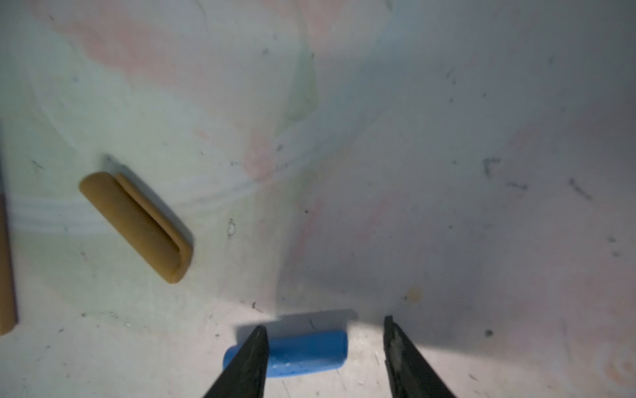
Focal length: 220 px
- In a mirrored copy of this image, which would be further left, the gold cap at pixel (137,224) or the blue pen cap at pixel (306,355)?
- the blue pen cap
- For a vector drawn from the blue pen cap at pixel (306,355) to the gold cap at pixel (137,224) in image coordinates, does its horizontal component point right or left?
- left
